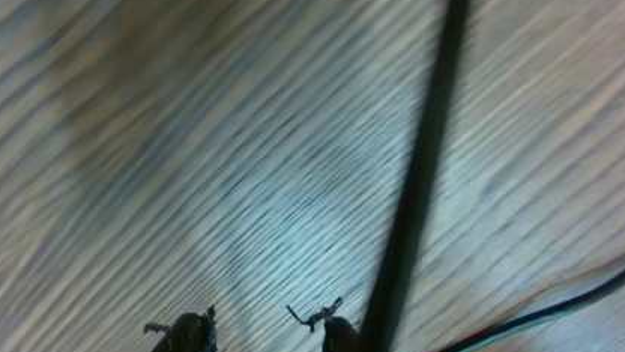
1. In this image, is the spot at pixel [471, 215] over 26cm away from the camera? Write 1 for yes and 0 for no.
0
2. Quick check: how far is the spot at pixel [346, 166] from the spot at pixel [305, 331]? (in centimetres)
7.0cm
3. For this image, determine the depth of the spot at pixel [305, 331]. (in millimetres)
186mm
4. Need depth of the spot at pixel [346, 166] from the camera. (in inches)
6.2in
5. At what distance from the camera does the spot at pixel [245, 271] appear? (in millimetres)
166mm
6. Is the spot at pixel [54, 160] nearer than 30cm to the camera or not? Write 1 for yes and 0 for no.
1
